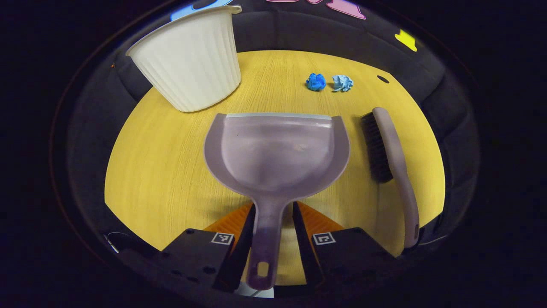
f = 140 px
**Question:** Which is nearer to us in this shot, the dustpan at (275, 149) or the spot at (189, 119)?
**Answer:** dustpan at (275, 149)

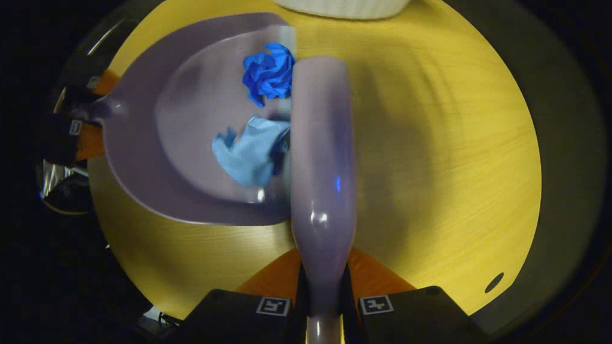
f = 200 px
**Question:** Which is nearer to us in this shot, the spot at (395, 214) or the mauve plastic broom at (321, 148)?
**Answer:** mauve plastic broom at (321, 148)

